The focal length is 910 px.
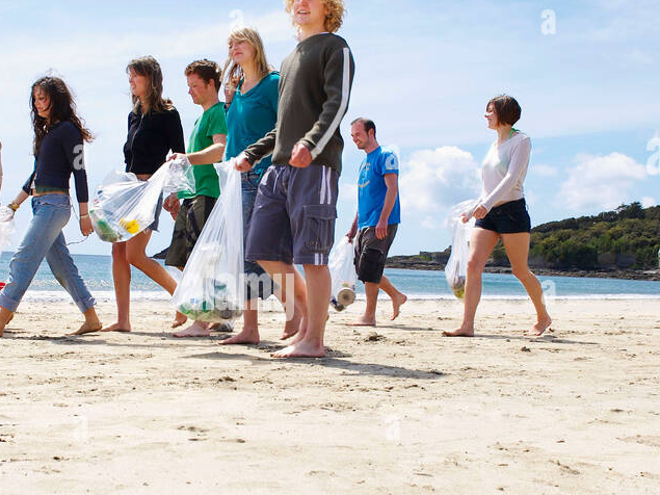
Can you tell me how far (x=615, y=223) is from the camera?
5676 centimetres

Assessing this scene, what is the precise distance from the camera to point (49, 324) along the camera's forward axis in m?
7.55

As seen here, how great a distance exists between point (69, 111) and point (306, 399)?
369cm

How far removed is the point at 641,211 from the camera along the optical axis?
56.9m

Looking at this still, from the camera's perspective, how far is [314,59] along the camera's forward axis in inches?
199

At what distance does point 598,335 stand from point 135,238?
398 cm

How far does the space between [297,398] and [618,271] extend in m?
56.6

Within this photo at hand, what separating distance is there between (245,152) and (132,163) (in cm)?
155

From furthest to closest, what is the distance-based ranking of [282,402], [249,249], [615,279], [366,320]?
[615,279] > [366,320] > [249,249] > [282,402]

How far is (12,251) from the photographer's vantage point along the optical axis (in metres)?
6.37

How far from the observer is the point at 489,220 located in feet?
23.9

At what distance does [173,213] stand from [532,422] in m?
3.35

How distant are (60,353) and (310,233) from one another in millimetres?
1644

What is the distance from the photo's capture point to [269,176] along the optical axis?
524 cm

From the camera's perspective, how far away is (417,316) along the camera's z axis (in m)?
10.2

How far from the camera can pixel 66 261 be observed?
6499 mm

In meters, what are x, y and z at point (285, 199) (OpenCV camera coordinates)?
(-0.25, -0.27, 5.16)

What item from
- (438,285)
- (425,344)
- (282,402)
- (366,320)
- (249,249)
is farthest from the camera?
(438,285)

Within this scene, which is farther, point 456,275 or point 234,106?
point 456,275

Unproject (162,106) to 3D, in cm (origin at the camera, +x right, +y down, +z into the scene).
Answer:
(-120, -100, 657)

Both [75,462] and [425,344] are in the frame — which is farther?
[425,344]

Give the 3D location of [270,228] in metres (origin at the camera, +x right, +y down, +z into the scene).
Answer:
(-0.34, -0.11, 5.20)

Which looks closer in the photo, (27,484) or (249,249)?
(27,484)
